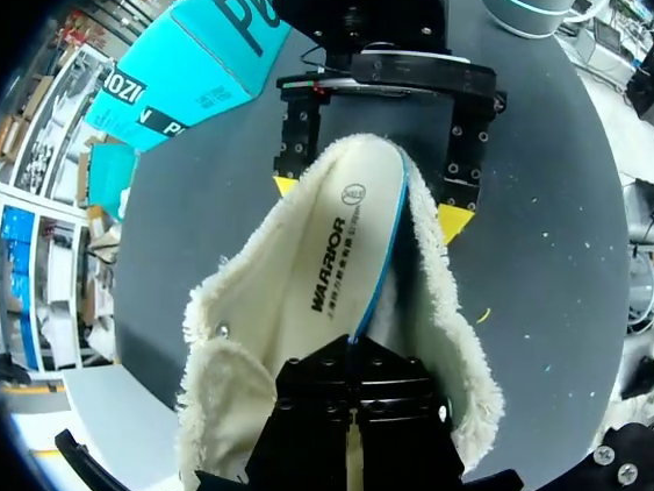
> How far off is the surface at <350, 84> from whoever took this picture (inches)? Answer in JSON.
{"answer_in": 4.8}
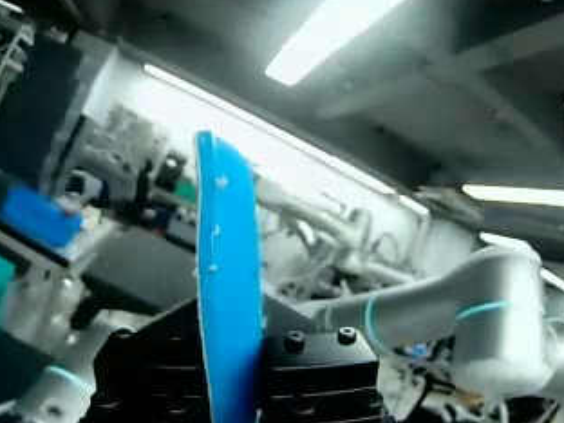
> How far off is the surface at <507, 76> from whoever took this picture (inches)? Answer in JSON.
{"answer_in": 104.6}
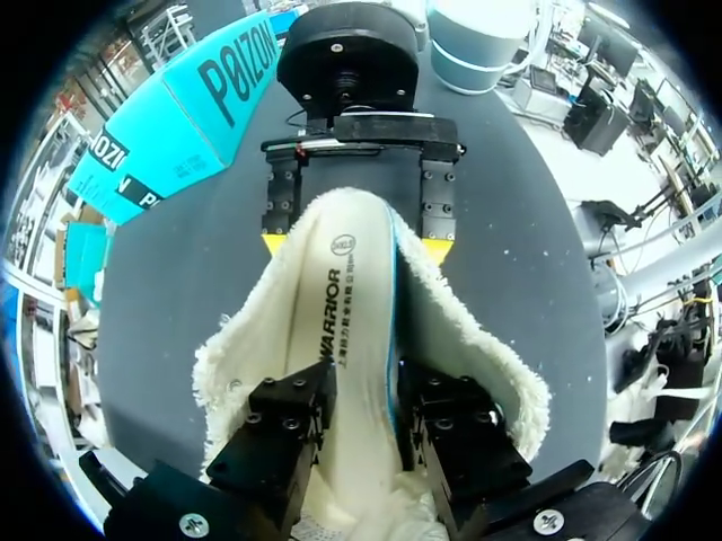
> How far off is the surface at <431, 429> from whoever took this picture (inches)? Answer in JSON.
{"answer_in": 2.4}
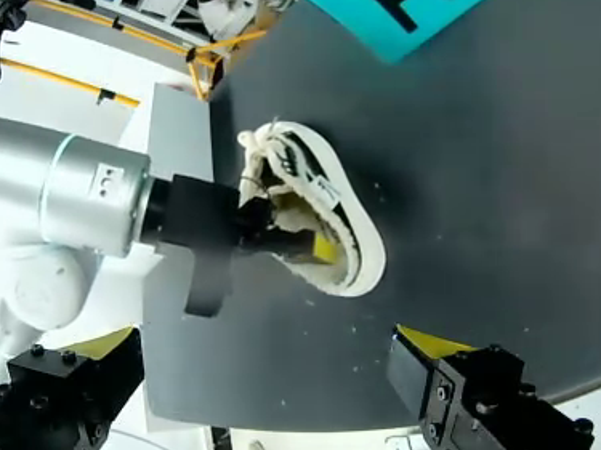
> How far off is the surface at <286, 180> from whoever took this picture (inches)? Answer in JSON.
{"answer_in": 13.3}
